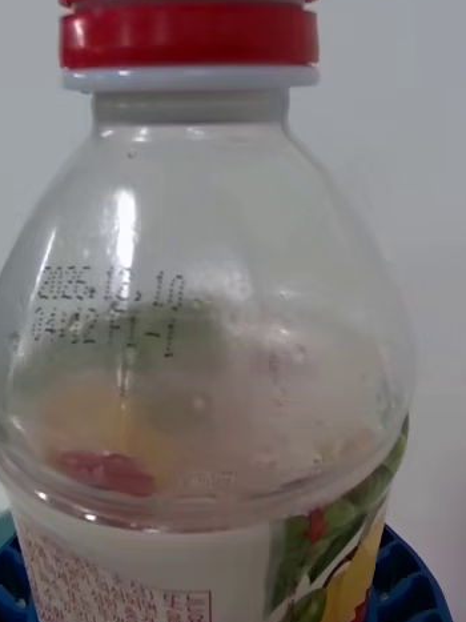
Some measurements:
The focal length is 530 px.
- sensor-to-spot at column 35, row 31 distance: 30.2 cm.
- the spot at column 9, row 211 z-depth: 38.5 cm.
- lens-to-spot at column 0, row 189 distance: 38.0 cm.
- direct distance the spot at column 3, row 0–the spot at column 9, row 211: 13.5 cm.
- the spot at column 3, row 0 observed depth: 31.2 cm.
- the spot at column 0, row 189 ↔ the spot at column 35, row 31 distance: 12.0 cm.
